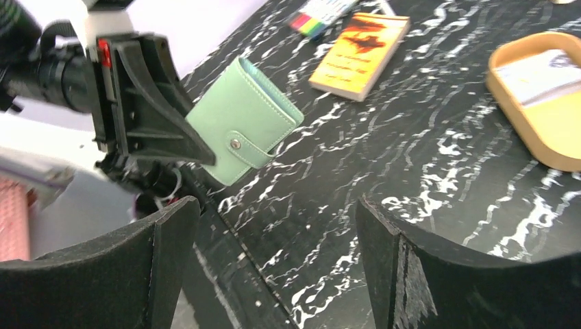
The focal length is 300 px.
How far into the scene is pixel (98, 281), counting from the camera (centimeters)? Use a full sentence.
Relative to the camera, pixel (98, 281) sits at a depth of 7.0 cm.

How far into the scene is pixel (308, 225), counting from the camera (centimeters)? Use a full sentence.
Relative to the camera, pixel (308, 225) sits at a depth of 44.6 cm.

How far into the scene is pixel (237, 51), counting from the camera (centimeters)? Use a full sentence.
Relative to the camera, pixel (237, 51) sits at a depth of 69.4 cm.

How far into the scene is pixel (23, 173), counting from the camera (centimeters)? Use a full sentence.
Relative to the camera, pixel (23, 173) sits at a depth of 66.8 cm.

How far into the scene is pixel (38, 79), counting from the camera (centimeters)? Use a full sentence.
Relative to the camera, pixel (38, 79) sits at a depth of 25.8 cm.

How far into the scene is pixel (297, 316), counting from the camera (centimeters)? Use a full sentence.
Relative to the camera, pixel (297, 316) sits at a depth of 39.7 cm.

